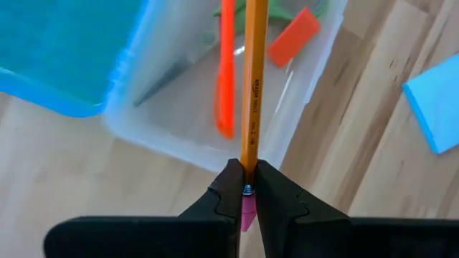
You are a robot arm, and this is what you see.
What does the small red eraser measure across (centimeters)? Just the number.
2
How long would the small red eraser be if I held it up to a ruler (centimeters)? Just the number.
5
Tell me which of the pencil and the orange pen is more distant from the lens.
orange pen
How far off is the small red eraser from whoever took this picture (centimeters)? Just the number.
19
